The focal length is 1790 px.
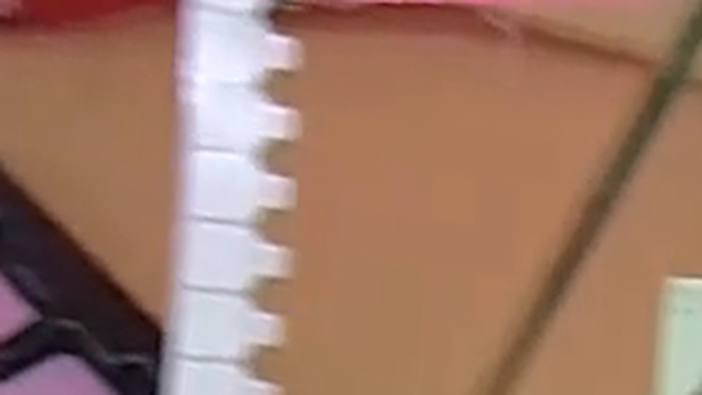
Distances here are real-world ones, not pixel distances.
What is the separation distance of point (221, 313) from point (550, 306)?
256mm

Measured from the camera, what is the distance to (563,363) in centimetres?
71.9

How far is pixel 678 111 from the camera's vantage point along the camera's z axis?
32.63 inches

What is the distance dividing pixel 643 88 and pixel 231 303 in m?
0.37

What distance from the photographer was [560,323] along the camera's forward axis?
2.420 feet

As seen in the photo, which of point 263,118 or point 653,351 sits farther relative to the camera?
point 653,351

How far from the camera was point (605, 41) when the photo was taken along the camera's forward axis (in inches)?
33.52

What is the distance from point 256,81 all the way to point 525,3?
36.6 centimetres

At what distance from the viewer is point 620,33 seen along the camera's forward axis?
0.85m

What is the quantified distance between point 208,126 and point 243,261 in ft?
0.13

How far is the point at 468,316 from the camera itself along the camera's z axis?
0.72 meters

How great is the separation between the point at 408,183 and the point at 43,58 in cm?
21.4

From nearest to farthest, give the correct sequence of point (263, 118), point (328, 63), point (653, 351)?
1. point (263, 118)
2. point (653, 351)
3. point (328, 63)

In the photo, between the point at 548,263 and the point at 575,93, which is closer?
the point at 548,263

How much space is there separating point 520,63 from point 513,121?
50 mm

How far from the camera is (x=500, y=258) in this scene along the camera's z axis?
2.422ft

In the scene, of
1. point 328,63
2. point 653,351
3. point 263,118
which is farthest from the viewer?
point 328,63

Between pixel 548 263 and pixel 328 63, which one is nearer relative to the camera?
pixel 548 263

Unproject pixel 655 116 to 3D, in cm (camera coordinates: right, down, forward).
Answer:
(14.1, -3.8, 82.4)

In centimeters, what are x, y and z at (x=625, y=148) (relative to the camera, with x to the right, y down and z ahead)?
(12.3, -2.2, 79.7)

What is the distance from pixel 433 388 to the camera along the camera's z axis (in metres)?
0.69

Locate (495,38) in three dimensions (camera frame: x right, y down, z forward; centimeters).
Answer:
(6.9, -7.5, 85.3)

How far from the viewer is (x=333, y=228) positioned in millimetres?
728
